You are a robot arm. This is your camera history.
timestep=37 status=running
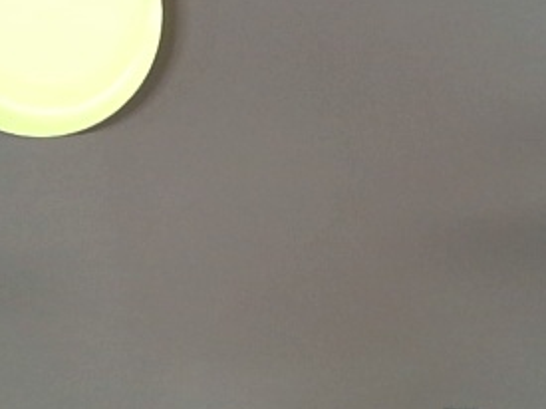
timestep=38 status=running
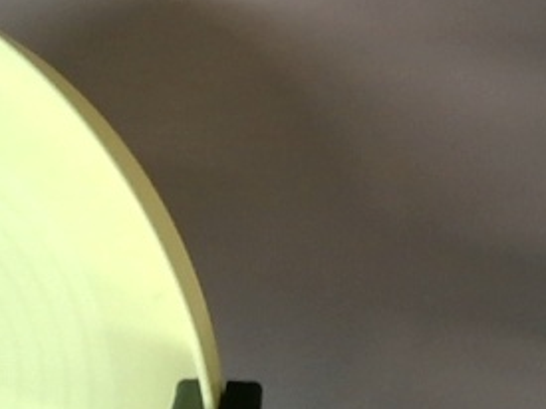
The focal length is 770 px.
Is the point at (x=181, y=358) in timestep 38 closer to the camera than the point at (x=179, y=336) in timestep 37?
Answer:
yes
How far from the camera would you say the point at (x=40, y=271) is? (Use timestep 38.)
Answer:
19.0 cm
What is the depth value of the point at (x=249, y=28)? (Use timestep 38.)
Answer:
23.1 cm
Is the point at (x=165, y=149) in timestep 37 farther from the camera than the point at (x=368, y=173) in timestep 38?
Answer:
yes
